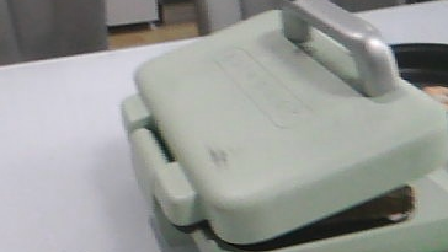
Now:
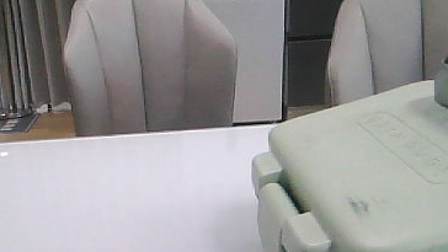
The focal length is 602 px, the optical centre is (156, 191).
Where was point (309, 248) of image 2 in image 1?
[177, 201]
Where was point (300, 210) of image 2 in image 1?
[169, 158]
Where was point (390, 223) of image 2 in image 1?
[246, 173]
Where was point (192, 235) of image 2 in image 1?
[71, 179]
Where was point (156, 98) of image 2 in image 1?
[24, 11]
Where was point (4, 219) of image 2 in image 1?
out of view
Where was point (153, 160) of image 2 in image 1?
[25, 96]
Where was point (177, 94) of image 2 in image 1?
[46, 4]
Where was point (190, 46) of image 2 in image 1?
out of view
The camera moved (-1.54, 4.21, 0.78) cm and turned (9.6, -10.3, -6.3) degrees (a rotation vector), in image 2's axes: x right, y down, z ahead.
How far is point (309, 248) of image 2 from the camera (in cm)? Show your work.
Same point in image 1: (177, 201)
Lens distortion: small
Without the rotation = (177, 201) rotated by (-9.6, 10.3, 6.3) degrees = (282, 313)
Parallax in y = 313 - 248 = 65 px
Pixels from centre = 313 - 191 = 122 px
Depth = (focal length * move down - pixels from centre * move ahead) / parallax = (602 * 4.21 - 122 * 0.78) / 65 = (2534.42 - 95.16) / 65 = 2439.26 / 65 = 37.5 cm
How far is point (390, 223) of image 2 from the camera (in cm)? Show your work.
Same point in image 1: (246, 173)
Lens distortion: small
Without the rotation = (246, 173) rotated by (-9.6, 10.3, 6.3) degrees = (358, 293)
Parallax in y = 293 - 223 = 70 px
Pixels from centre = 293 - 191 = 102 px
Depth = (focal length * move down - pixels from centre * move ahead) / parallax = (602 * 4.21 - 102 * 0.78) / 70 = (2534.42 - 79.56) / 70 = 2454.86 / 70 = 35.1 cm
